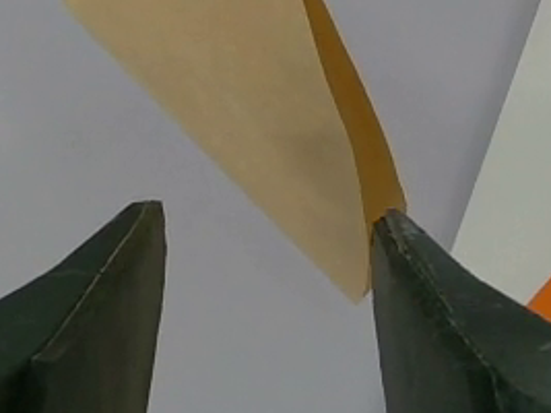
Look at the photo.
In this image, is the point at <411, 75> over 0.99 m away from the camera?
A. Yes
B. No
B

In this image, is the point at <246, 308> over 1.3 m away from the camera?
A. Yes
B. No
B

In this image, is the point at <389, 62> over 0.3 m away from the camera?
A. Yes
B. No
A

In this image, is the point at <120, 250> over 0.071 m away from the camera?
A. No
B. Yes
B

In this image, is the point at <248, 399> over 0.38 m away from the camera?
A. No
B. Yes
B

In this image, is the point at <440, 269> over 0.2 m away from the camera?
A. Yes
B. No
B

